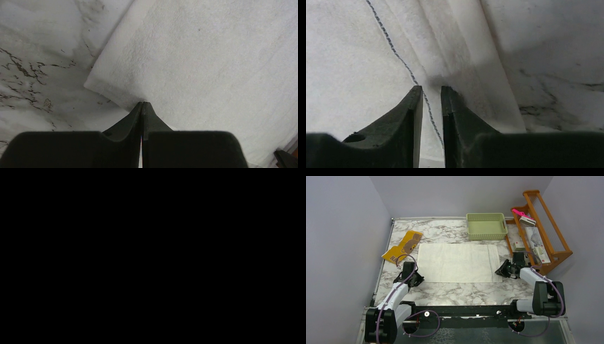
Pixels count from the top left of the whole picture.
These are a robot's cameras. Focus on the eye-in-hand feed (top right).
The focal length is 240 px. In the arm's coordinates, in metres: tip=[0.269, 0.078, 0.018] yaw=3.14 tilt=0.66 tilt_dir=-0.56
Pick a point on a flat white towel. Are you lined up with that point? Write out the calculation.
Flat white towel: at (317, 25)
Where the gripper would land, going straight down: (439, 85)
Offset right in the picture ~ -0.120 m
Offset up in the picture ~ 0.014 m
Picture right, in the arm's axes = (cos(yaw), sin(yaw)) = (cos(3.14), sin(3.14)) = (-1.000, 0.002)
Picture up, in the arm's axes = (-sin(yaw), cos(yaw)) = (-0.002, -1.000)
Move = offset right * picture right + offset up * picture up = -0.120 * (-1.000, 0.002) + 0.014 * (-0.002, -1.000) = (0.120, -0.014) m
New position = tip + move = (0.269, 0.078) + (0.120, -0.014) = (0.389, 0.064) m
Distance to move = sqrt(0.120**2 + (-0.014)**2) = 0.121 m
Lined up (within 0.02 m)? 0.121 >= 0.02, so no
